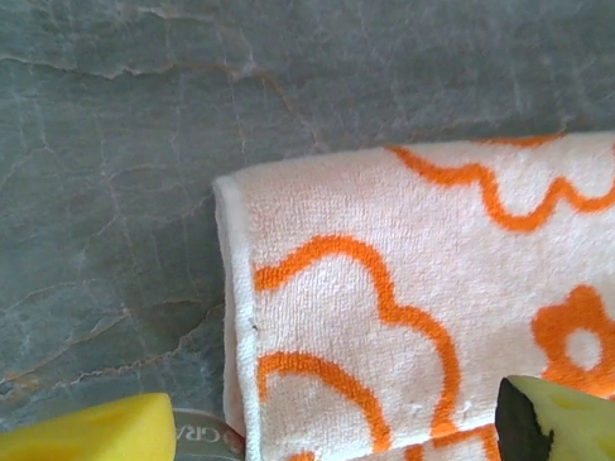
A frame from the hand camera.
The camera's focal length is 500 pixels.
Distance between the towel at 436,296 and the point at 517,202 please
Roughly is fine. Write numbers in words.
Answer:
Five centimetres
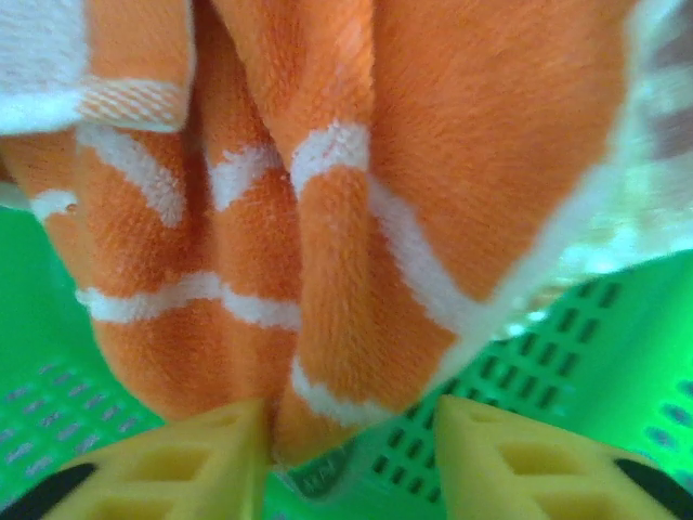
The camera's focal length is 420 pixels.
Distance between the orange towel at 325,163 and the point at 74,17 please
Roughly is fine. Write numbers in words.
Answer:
Five centimetres
